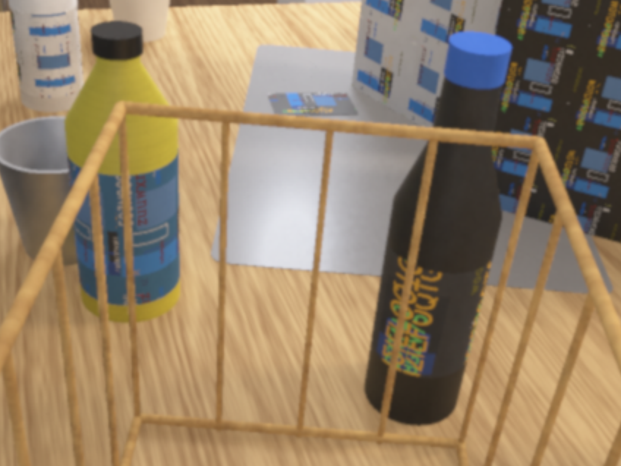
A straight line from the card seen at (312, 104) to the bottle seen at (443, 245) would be 47 cm long.
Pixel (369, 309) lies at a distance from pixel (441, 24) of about 33 cm.
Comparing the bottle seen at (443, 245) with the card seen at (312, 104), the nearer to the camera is the bottle.
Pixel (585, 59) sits 65 cm from the camera.
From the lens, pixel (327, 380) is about 55 cm away.
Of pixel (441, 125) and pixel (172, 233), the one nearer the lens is pixel (441, 125).
